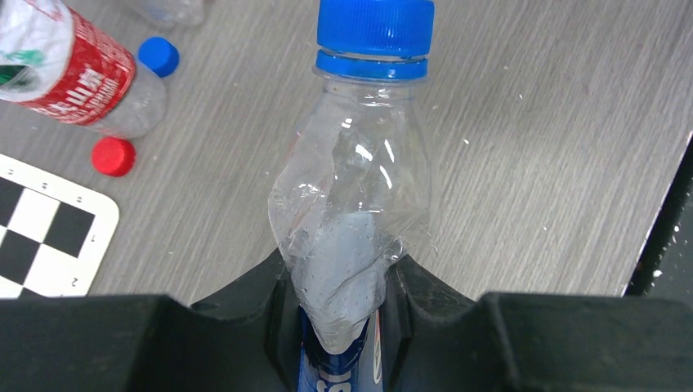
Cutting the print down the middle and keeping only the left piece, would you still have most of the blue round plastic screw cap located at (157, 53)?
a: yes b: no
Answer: a
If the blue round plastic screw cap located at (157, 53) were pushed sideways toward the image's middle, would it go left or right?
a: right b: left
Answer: a
